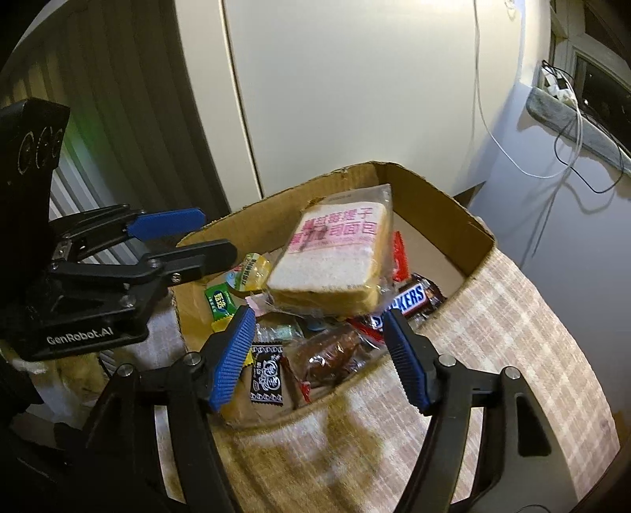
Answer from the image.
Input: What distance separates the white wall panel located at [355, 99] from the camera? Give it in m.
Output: Estimated at 0.240 m.
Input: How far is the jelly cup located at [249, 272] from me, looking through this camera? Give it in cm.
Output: Around 21.6 cm.
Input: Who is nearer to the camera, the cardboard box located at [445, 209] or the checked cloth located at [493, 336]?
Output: Pretty sure it's the checked cloth.
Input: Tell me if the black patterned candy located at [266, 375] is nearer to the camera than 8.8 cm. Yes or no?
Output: No.
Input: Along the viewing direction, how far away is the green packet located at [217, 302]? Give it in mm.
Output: Roughly 210 mm.
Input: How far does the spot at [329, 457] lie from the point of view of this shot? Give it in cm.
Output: Close to 12.9 cm.
